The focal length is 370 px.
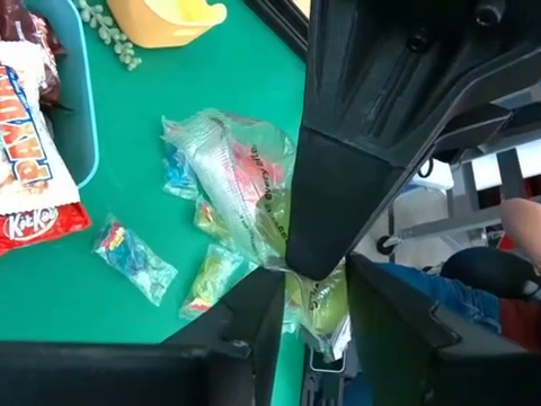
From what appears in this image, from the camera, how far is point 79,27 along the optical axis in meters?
0.256

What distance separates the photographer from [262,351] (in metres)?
0.066

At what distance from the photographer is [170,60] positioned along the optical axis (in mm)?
385

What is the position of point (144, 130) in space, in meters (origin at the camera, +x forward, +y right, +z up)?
(0.340, -0.117, 0.068)

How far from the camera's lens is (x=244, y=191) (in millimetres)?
105

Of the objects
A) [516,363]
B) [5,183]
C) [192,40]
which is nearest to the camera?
[516,363]

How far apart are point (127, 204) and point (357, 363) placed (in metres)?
0.285

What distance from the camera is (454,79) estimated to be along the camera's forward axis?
3.14 inches

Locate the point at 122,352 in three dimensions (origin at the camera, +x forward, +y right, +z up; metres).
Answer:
(0.035, -0.014, -0.014)

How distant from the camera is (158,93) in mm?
363

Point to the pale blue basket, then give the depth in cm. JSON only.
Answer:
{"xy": [76, 113], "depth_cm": 25.6}

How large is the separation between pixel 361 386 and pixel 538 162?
9.283ft

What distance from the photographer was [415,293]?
7.7 cm

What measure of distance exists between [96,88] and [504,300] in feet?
2.526

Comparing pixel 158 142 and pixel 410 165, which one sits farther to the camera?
pixel 158 142

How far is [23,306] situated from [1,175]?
9.6cm

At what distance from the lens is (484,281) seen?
0.763 m

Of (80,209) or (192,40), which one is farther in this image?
(192,40)
